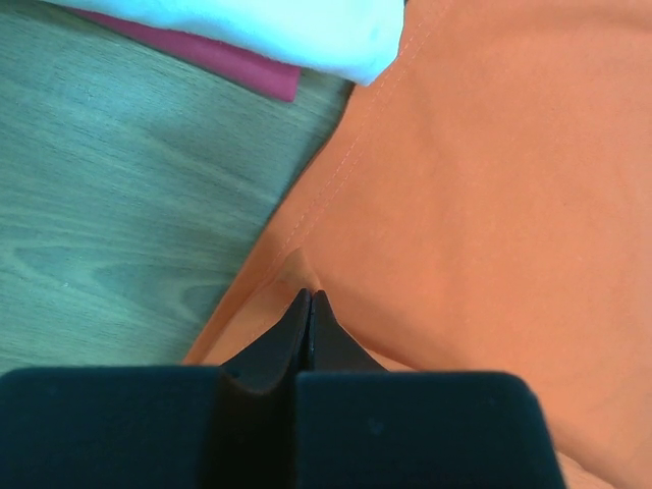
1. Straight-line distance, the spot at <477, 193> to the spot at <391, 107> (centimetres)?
Estimated: 6.5 centimetres.
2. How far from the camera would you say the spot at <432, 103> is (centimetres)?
I'd say 18.7 centimetres.
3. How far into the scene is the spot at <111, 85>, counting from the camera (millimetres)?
That's 148 millimetres.
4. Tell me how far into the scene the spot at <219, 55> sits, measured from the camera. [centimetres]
14.2 centimetres from the camera.
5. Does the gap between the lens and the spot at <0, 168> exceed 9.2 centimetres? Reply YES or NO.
YES
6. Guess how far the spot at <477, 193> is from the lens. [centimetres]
20.6 centimetres or so.
